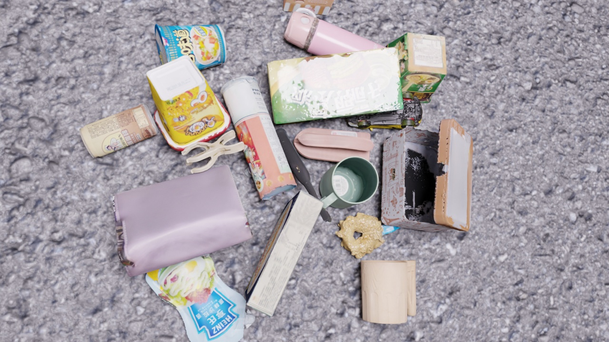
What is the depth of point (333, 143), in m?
0.783
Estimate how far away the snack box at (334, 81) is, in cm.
80.5
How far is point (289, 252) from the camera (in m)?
0.685
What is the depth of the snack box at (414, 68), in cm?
85.9
